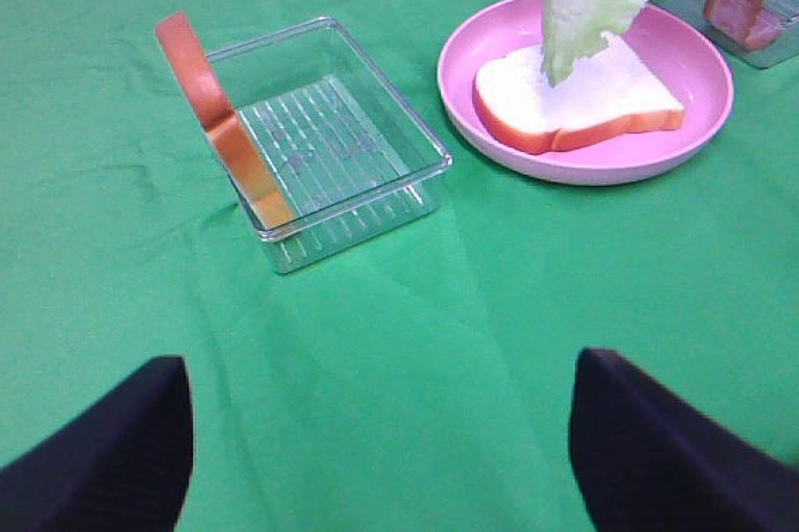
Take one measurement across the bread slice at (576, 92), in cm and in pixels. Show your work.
True size ≈ 13.1 cm
Endpoints: (477, 112), (656, 77)
Size in the image = √((656 − 477)² + (112 − 77)²) = 182 px
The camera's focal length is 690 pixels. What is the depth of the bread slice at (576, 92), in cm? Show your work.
Depth = focal length × true size / size in the image = 690 × 13.1 / 182 = 49.7 cm
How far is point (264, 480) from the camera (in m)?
0.36
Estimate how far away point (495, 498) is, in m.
0.35
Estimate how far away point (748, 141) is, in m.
0.50
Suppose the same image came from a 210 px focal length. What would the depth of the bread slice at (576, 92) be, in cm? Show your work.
Depth = focal length × true size / size in the image = 210 × 13.1 / 182 = 15.1 cm
